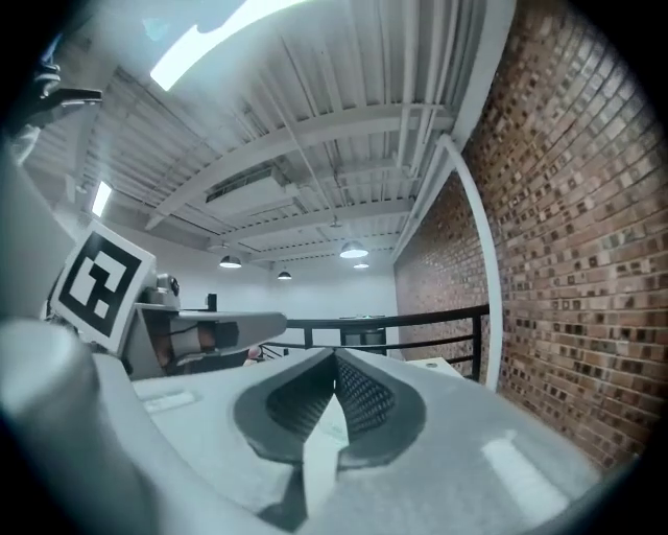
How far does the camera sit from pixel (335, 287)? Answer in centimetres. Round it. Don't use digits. five hundred ninety-seven centimetres
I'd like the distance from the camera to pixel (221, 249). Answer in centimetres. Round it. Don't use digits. four hundred fifty-nine centimetres
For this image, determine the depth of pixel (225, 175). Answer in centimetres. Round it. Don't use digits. one hundred sixty centimetres
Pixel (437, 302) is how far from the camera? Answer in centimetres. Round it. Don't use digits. two hundred twenty-one centimetres
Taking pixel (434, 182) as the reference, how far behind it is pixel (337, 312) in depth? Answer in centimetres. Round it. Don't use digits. four hundred eight centimetres
